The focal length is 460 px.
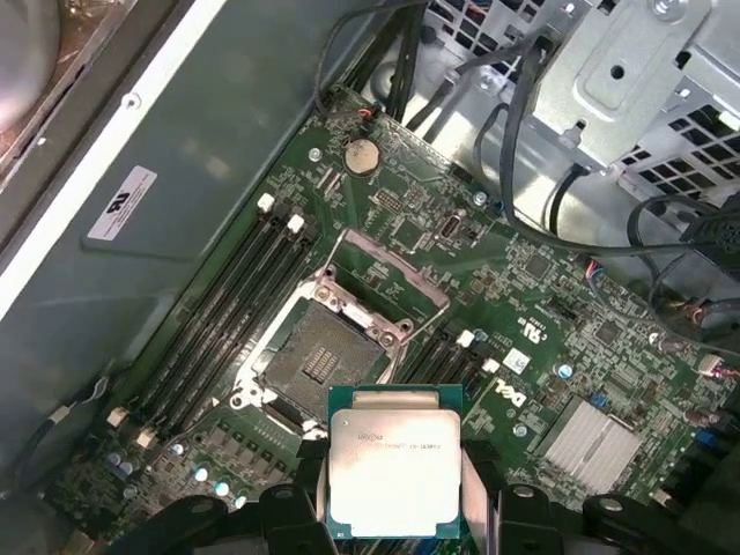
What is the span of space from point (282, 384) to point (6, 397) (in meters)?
0.132

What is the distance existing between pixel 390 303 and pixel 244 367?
9.5 centimetres

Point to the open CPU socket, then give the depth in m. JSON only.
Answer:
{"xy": [315, 353], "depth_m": 0.271}

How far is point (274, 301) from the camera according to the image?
0.891 feet

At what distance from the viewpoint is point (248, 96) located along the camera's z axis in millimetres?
193

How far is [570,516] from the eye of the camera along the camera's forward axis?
0.346ft

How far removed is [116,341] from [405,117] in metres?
0.213

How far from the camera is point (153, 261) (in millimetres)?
215

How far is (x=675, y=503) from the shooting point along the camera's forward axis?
0.269m

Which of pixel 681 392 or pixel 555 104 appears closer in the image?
pixel 555 104

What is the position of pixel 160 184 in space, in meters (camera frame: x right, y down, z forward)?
(-0.081, -0.038, 0.176)

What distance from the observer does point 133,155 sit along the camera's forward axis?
0.487ft

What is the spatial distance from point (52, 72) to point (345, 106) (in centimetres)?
19.4

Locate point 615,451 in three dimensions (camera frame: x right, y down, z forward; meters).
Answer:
(0.145, 0.099, 0.267)

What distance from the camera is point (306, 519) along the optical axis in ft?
0.310

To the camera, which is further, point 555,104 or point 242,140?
point 242,140

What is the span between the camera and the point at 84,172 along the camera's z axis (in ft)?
0.405

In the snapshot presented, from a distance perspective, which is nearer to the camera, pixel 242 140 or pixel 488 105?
pixel 242 140
